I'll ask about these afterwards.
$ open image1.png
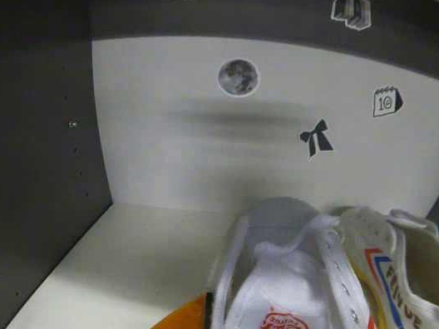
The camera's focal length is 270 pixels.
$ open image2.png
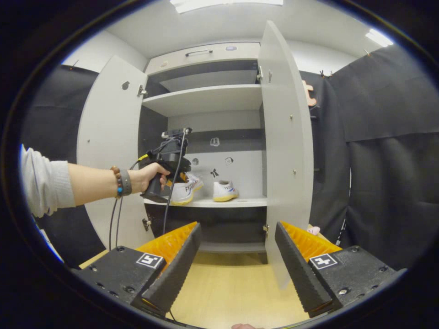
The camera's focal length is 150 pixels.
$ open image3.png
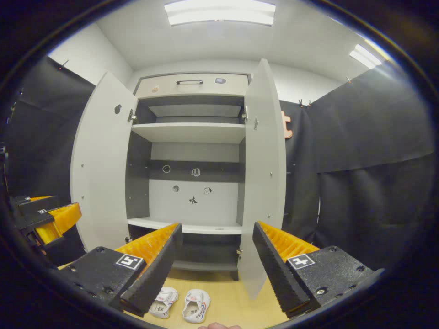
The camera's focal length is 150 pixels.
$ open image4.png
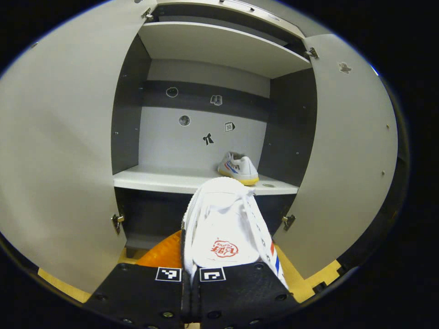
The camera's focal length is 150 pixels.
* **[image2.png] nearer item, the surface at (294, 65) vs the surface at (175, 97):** the surface at (294, 65)
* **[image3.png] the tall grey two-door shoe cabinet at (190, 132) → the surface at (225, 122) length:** 0.27 meters
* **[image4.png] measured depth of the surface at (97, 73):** 0.11 meters
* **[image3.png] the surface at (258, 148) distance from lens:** 0.39 meters
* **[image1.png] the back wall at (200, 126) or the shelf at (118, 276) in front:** the shelf
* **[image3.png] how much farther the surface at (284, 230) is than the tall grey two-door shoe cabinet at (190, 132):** 0.36 meters
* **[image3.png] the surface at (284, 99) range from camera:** 1.24 meters
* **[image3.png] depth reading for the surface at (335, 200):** 0.81 meters
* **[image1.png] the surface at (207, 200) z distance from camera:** 0.34 meters
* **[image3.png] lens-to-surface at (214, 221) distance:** 0.75 meters
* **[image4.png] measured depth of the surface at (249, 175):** 0.34 meters
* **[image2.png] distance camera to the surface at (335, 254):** 0.05 meters
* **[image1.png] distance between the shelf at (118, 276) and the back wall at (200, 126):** 0.19 meters
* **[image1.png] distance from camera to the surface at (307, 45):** 0.22 meters
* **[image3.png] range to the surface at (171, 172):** 0.79 meters
